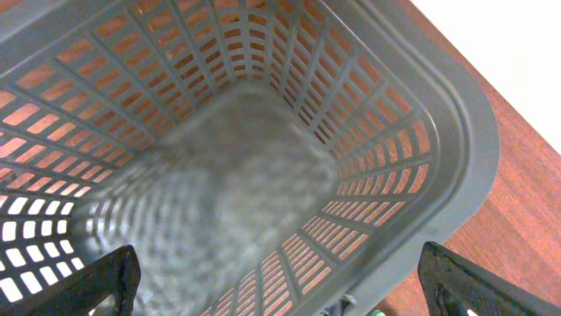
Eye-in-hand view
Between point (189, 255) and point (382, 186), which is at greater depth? point (189, 255)
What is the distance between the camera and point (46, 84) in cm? 23 cm
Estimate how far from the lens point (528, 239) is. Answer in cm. 45 cm
